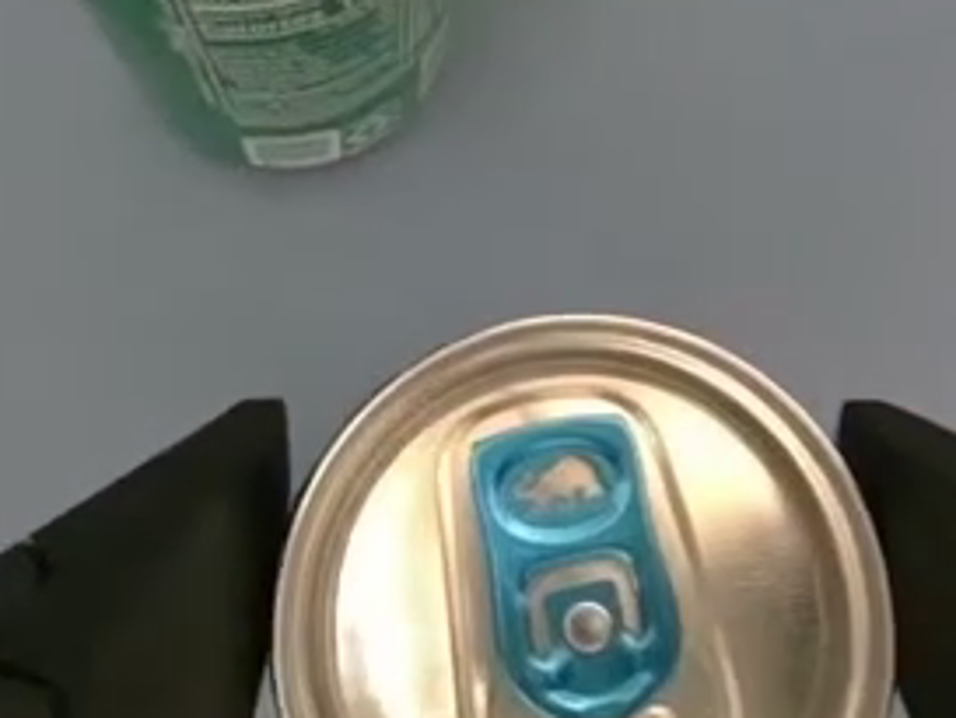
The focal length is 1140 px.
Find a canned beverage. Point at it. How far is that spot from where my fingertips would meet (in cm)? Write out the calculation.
Where the fingertips would meet: pixel (568, 453), depth ~ 11.0 cm
Canned beverage: pixel (579, 607), depth ~ 9.1 cm
Ahead = object depth - fingertip depth = 9.1 - 11.0 = -1.9 cm
Right of the fingertips ~ -0.1 cm
Down from the fingertips ~ 0.9 cm
Distance = sqrt(ahead**2 + right**2 + down**2) = sqrt((-1.9)**2 + (-0.1)**2 + 0.9**2) = 2.1 cm
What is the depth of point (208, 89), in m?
0.178
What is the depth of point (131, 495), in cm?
8.3
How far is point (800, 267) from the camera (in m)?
0.249
